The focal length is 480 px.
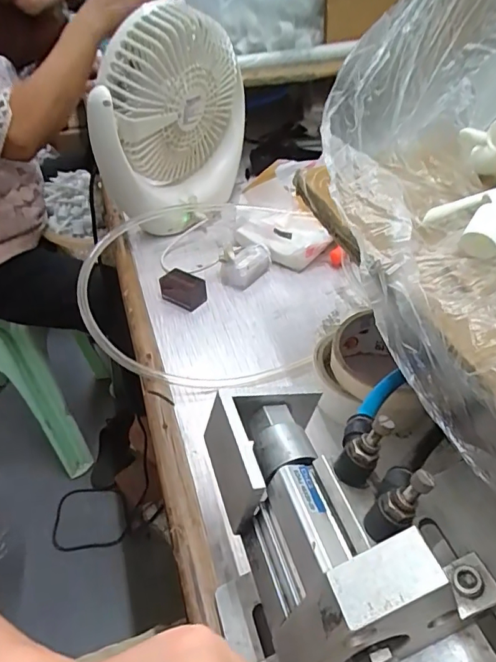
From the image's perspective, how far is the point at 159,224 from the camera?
0.540 metres

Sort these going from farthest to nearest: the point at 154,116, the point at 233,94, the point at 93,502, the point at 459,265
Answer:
the point at 93,502, the point at 233,94, the point at 154,116, the point at 459,265

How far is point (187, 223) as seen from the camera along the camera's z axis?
0.547m

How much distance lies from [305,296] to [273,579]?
295 millimetres

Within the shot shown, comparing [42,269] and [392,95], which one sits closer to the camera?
[392,95]

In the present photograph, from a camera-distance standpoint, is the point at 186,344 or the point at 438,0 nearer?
the point at 438,0

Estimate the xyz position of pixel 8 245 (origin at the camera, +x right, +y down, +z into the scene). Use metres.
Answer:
(-0.410, -0.145, 0.828)

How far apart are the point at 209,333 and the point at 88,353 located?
102.8 centimetres

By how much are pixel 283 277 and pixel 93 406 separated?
108.0 centimetres

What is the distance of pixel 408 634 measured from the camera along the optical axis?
0.175m

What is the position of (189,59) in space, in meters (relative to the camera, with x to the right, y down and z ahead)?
(-0.056, -0.259, 0.462)

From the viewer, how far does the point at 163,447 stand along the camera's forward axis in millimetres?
326

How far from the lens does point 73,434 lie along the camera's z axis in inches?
43.96

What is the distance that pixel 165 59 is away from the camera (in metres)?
0.445

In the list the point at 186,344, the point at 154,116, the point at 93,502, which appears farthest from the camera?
the point at 93,502

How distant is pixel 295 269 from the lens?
1.616 feet

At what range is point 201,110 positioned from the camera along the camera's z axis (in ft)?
1.711

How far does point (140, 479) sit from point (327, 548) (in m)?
0.993

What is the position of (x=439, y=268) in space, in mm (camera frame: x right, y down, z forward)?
(89, -29, 225)

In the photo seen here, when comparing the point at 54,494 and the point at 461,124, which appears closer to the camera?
the point at 461,124

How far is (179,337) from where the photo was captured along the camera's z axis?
1.400 ft

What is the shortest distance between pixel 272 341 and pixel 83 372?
1.095 m

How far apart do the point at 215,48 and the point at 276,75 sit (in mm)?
145
